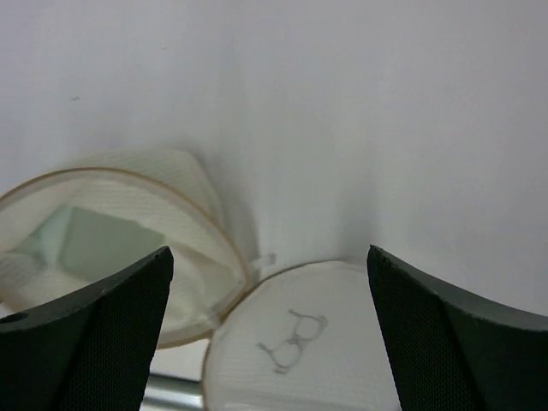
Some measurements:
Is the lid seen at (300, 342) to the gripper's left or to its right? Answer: right
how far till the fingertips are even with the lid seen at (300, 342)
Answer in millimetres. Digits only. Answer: 22
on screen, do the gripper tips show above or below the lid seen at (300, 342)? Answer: above
